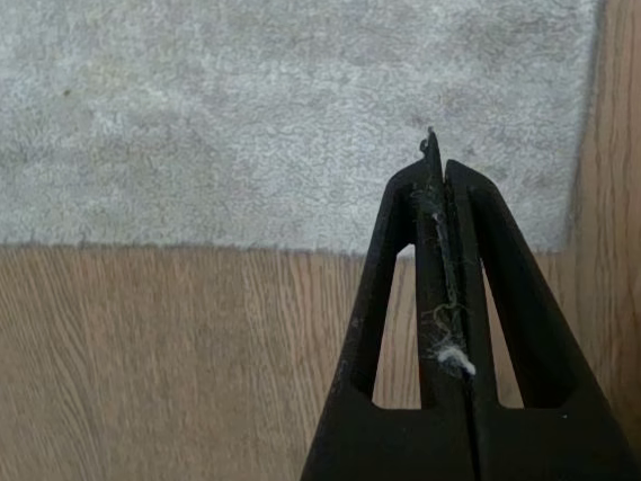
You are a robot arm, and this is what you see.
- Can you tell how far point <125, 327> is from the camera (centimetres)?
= 56.6
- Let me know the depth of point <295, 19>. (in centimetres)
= 44.6
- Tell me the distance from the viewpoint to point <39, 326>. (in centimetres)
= 57.6
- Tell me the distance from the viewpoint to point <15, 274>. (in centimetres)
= 55.8
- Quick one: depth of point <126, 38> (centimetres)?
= 46.4
